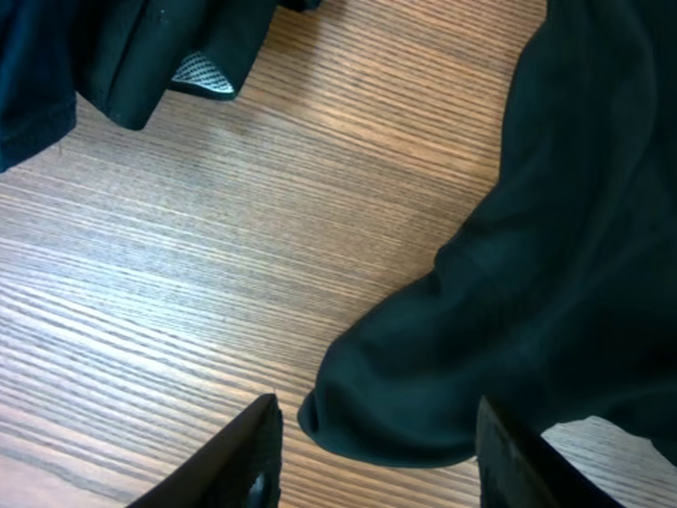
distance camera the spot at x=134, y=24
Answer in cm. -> 14.3cm.
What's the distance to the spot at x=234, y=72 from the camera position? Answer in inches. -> 6.3in.
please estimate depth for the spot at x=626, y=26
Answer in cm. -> 17.1cm.
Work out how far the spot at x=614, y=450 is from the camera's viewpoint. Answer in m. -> 0.244m.
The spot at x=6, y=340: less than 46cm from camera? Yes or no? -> Yes.
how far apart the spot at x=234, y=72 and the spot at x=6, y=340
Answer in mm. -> 201mm.
